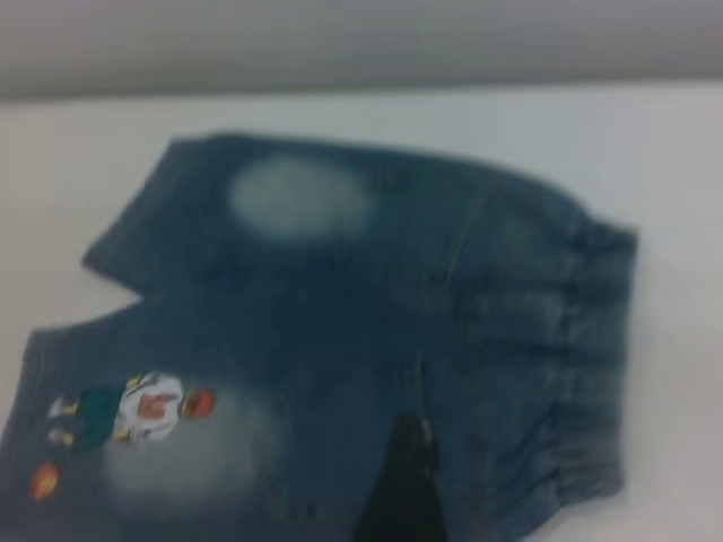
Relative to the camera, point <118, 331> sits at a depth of 638 millimetres.
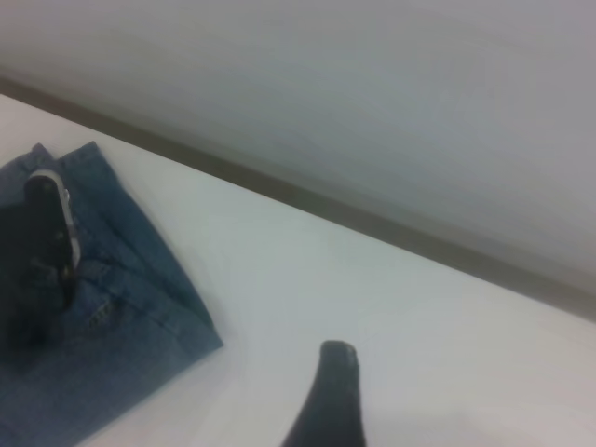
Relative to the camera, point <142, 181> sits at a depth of 632 millimetres.
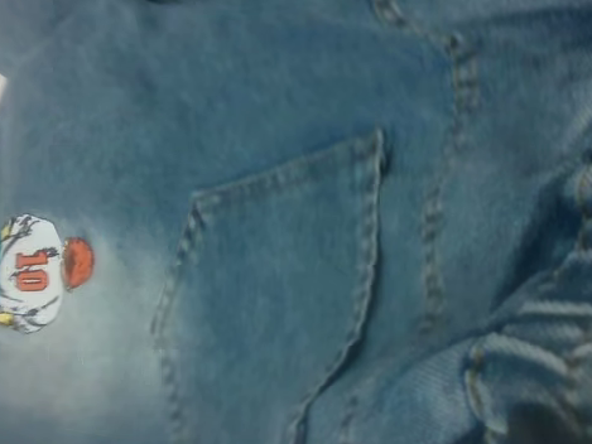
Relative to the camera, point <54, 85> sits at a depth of 399 millimetres.
